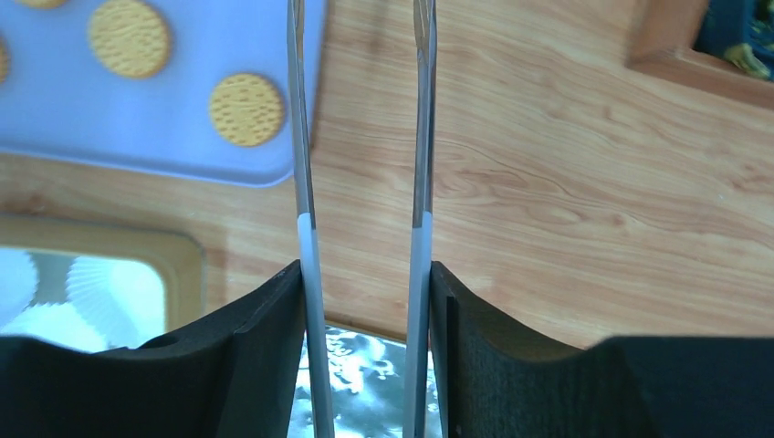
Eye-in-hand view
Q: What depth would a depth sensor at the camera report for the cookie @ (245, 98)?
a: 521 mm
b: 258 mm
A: b
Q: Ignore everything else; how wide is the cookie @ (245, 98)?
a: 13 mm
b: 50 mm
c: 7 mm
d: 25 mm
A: b
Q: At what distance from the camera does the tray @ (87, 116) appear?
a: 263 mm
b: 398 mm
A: a
